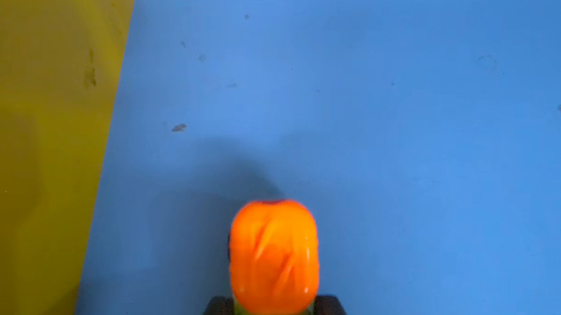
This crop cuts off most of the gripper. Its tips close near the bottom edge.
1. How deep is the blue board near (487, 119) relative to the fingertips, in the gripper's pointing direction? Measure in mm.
about 71 millimeters
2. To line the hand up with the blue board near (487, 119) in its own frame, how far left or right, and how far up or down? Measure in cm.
10.0 centimeters to the right, 2.8 centimeters up
